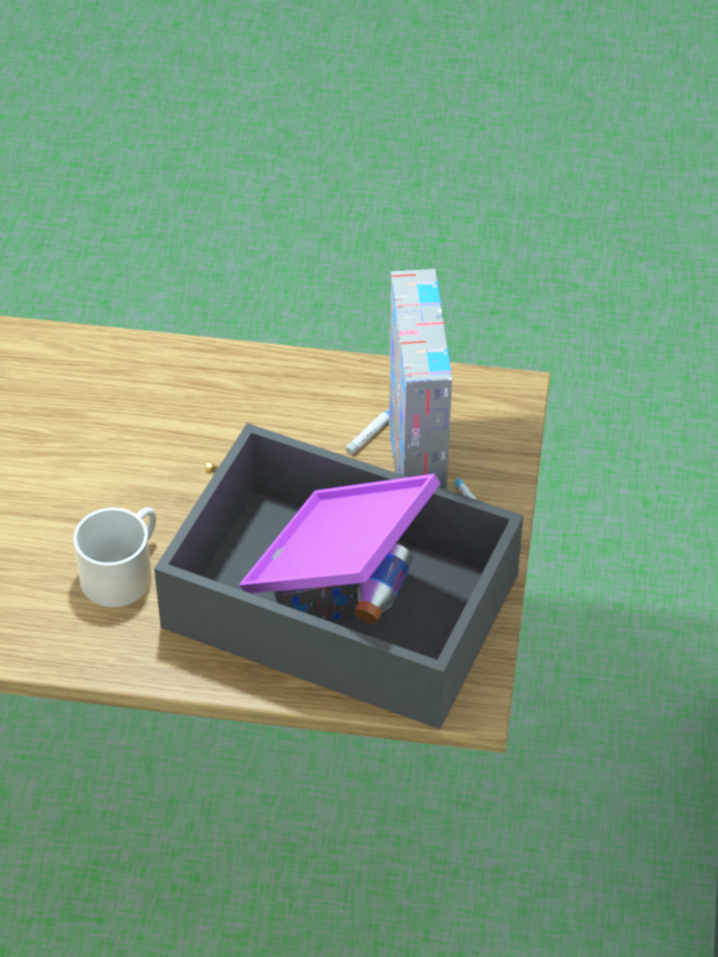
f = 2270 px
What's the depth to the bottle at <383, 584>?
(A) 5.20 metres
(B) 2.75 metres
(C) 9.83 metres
B
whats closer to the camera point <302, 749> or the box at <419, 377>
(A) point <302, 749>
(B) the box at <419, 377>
B
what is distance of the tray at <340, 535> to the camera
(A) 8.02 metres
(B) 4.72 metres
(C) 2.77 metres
C
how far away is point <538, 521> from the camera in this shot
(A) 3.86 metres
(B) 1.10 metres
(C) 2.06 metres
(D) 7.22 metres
A
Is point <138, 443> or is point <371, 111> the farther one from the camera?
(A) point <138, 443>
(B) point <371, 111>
B
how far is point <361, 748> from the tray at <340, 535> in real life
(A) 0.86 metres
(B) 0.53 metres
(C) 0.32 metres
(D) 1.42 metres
A
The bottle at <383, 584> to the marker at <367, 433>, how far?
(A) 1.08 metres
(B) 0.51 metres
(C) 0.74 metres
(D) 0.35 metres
D
